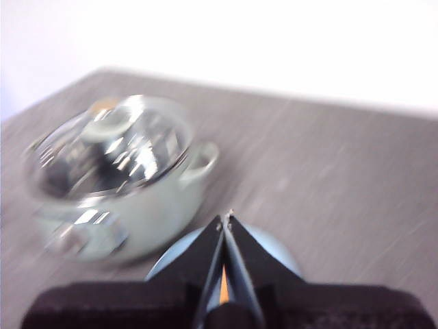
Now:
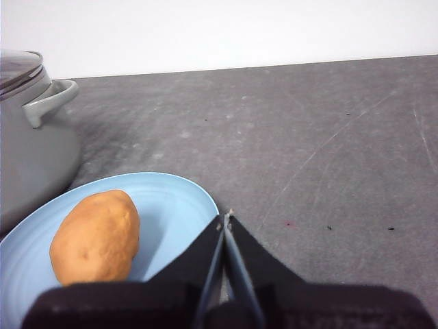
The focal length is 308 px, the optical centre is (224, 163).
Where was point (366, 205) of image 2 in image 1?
hidden
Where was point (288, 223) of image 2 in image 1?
hidden
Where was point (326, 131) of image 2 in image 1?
[413, 220]
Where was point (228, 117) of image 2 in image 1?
[323, 173]
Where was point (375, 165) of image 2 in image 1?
out of view
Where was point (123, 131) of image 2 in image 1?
[232, 164]
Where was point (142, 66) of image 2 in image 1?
[252, 84]
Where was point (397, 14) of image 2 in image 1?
out of view
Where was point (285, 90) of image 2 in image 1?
[386, 151]
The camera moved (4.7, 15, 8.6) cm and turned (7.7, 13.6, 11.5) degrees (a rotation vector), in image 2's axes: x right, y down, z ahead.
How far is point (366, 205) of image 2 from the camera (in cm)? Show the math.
Same point in image 1: hidden, so can't triangulate
Estimated depth ≈ 30.2 cm
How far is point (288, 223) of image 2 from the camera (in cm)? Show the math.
Same point in image 1: hidden, so can't triangulate
Estimated depth ≈ 29.5 cm
